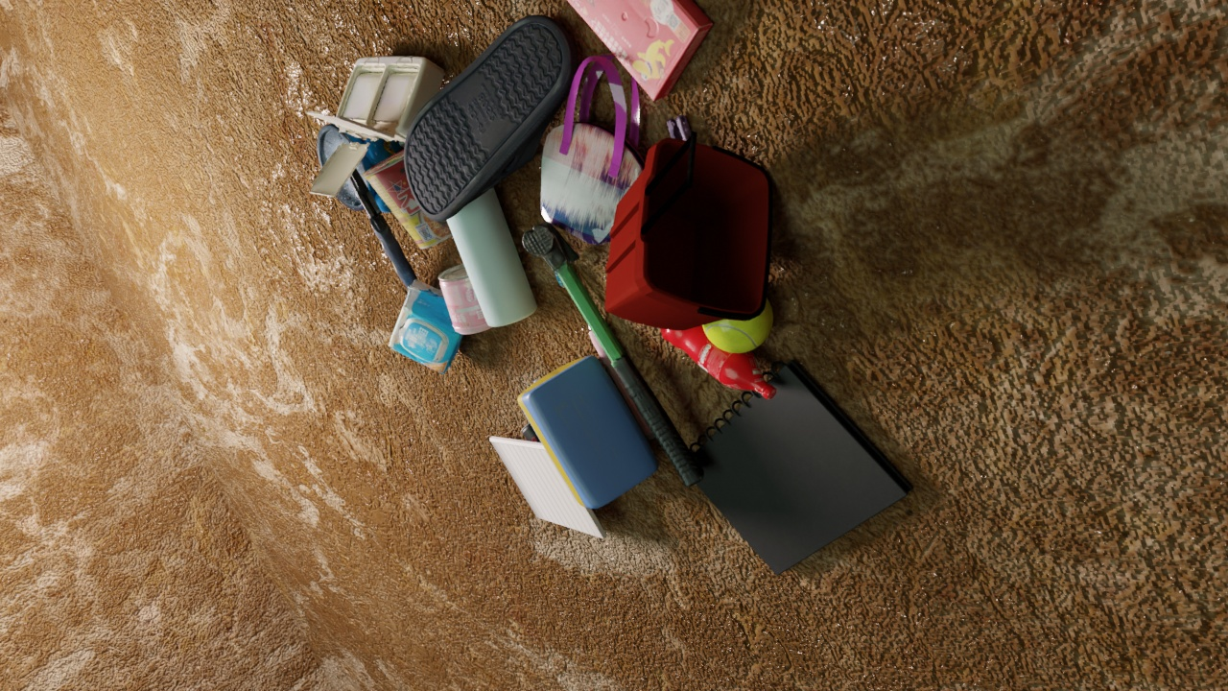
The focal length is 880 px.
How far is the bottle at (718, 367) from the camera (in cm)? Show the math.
Edges: (660, 330), (775, 392)
Actual span across the view ≈ 12.8 cm
Apparent span = √((775 − 660)² + (392 − 330)²) = 131 px
Distance from the camera = focal length × actual span / apparent span = 880 × 12.8 / 131 = 86.0 cm
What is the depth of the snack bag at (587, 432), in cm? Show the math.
Edges: (553, 371), (626, 492)
Actual span across the view ≈ 17.0 cm
Apparent span = √((626 − 553)² + (492 − 371)²) = 141 px
Distance from the camera = focal length × actual span / apparent span = 880 × 17.0 / 141 = 106.1 cm
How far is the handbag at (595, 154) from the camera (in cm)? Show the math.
Edges: (615, 65), (545, 220)
Actual span across the view ≈ 16.4 cm
Apparent span = √((615 − 545)² + (220 − 65)²) = 170 px
Distance from the camera = focal length × actual span / apparent span = 880 × 16.4 / 170 = 84.9 cm
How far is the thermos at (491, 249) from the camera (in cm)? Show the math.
Edges: (470, 202), (516, 322)
Actual span across the view ≈ 15.2 cm
Apparent span = √((516 − 470)² + (322 − 202)²) = 129 px
Distance from the camera = focal length × actual span / apparent span = 880 × 15.2 / 129 = 103.7 cm
